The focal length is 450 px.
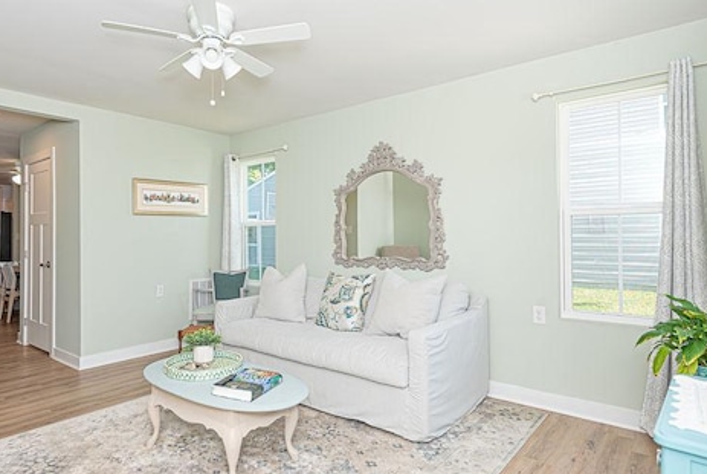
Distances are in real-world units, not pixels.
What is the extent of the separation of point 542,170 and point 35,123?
488 centimetres

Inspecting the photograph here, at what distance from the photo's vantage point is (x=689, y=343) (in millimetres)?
2039

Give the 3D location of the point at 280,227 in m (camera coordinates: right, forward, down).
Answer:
(-0.79, 4.76, -0.11)

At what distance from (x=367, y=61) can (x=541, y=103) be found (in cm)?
123

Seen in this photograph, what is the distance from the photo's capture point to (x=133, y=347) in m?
4.30

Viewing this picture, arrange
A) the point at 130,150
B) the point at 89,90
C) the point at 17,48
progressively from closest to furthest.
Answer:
the point at 17,48 → the point at 89,90 → the point at 130,150

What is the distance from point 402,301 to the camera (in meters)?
3.16

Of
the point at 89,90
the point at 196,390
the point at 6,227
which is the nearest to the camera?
the point at 196,390

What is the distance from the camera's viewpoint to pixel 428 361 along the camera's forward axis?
105 inches

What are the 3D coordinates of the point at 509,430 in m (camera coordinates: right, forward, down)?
(0.94, 2.90, 1.19)

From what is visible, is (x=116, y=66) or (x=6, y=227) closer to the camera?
(x=116, y=66)

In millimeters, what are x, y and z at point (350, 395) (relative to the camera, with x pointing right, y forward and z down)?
(-32, 2923, 1017)

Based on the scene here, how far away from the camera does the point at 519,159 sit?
3392 millimetres

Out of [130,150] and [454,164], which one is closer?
[454,164]

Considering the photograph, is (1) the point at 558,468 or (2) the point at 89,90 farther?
(2) the point at 89,90

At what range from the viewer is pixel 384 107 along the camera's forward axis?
399cm

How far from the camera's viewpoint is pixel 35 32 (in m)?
2.45

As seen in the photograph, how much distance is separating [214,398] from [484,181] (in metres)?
2.47

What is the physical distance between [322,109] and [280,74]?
0.98 m

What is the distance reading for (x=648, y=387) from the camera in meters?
2.80

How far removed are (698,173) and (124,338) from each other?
4609 mm

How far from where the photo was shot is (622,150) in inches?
123

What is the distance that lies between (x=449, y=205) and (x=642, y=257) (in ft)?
4.16
